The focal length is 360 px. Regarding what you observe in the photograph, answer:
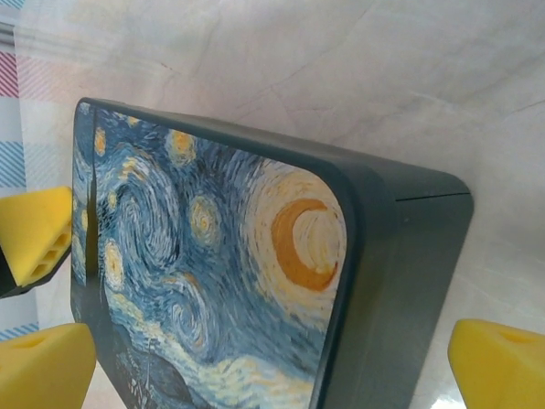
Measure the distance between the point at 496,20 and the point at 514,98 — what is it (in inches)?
1.01

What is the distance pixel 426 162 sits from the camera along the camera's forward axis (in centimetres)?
13.2

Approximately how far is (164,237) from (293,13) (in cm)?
12.5

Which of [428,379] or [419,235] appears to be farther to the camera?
[428,379]

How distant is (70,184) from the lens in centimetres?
43.6

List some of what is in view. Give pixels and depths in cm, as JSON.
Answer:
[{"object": "tin", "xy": [214, 259], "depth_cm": 10.1}]

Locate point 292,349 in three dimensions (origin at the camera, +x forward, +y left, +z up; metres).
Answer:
(0.082, -0.004, -0.033)

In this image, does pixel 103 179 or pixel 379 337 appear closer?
pixel 379 337

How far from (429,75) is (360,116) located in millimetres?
30

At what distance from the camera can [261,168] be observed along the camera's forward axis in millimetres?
84

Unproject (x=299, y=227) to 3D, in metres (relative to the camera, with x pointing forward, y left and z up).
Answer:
(0.078, -0.006, -0.005)

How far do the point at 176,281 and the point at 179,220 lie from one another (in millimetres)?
21

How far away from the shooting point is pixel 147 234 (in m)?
0.130

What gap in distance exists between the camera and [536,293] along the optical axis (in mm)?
111

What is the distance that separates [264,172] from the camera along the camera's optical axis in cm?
8.4

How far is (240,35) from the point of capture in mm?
200

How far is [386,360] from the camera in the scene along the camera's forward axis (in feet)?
0.326

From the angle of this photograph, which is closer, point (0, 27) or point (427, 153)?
point (427, 153)
